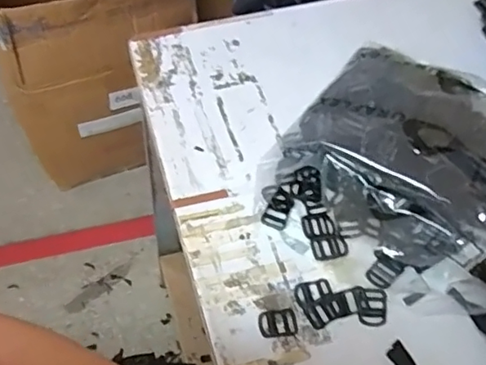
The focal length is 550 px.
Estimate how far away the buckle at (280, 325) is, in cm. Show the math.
Edge pixels: (257, 323), (297, 323)
Real size ≈ 3.9 cm
Size in pixels = 297 − 257 = 40 px
Distance = focal length × real size / size in pixels = 550 × 3.9 / 40 = 53.6 cm
